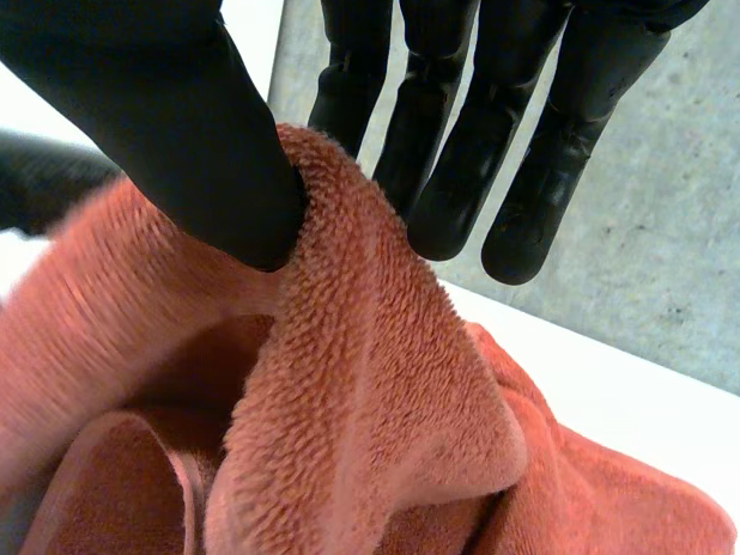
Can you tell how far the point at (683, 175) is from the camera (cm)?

roughly 59.0 cm

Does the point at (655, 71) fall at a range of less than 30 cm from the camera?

no

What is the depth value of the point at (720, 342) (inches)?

roughly 23.3 in

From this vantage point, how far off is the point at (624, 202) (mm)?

roughly 630 mm

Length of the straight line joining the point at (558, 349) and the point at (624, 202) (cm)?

roughly 22.3 cm

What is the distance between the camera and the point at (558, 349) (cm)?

roughly 58.8 cm

